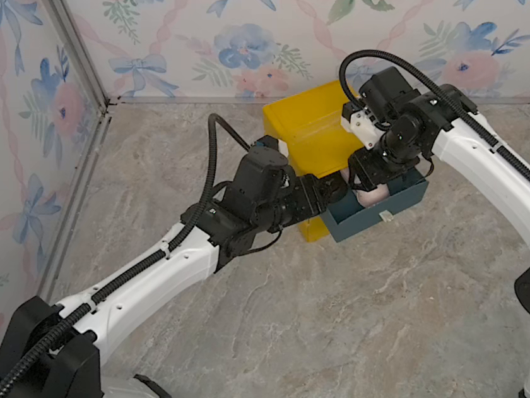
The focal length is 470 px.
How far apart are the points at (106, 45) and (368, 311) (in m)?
0.85
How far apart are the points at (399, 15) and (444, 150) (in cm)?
58.5
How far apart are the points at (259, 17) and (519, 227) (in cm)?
75.7
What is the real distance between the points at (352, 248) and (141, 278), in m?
0.55
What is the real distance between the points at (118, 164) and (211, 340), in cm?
48.1
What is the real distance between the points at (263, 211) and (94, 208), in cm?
54.9
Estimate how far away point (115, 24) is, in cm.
109.7
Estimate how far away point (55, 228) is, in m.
1.05
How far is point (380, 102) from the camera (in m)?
0.68
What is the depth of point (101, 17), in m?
1.08
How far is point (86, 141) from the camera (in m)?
1.22
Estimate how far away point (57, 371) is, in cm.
41.1
